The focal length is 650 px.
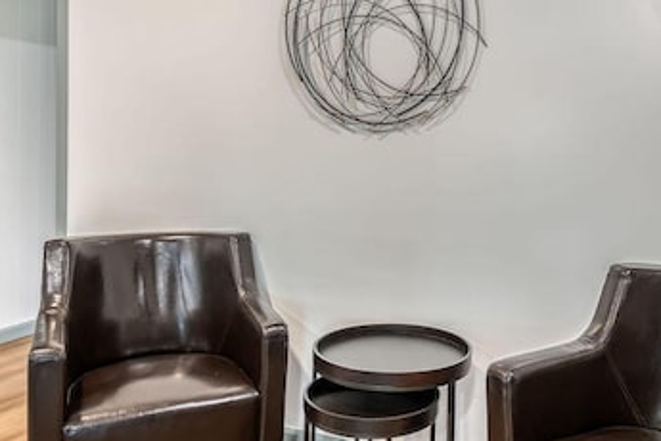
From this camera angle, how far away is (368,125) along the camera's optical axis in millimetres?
2399

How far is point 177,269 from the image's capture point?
2532 millimetres

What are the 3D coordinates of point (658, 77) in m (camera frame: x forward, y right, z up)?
(1.93, 1.02, 0.44)

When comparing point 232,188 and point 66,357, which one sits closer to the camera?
point 66,357

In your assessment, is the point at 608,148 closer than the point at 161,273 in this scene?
Yes

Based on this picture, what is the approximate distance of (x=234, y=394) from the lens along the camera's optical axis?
2.12 metres

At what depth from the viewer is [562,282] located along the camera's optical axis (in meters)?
2.14

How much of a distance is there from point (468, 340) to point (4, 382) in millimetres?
2353

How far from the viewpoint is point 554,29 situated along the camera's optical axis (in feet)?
6.75

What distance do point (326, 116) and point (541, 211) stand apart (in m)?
0.87

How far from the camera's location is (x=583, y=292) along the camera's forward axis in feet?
6.94

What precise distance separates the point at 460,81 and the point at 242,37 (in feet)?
3.01

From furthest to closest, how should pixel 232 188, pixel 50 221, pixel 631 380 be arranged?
pixel 50 221
pixel 232 188
pixel 631 380

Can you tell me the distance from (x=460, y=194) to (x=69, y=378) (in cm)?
143

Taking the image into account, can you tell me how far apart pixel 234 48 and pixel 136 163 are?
2.25ft

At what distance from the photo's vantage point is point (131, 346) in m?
2.46

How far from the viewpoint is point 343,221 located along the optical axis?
2.48 metres

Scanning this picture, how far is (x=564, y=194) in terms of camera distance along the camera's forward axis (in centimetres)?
210

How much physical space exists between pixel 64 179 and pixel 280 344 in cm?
153

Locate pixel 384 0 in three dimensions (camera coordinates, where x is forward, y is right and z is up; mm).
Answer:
(2317, 196, 800)

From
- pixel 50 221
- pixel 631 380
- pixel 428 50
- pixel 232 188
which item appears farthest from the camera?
pixel 50 221

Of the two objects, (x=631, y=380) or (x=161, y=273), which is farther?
(x=161, y=273)

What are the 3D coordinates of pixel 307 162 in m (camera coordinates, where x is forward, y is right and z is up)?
(2.52, -0.08, 0.23)
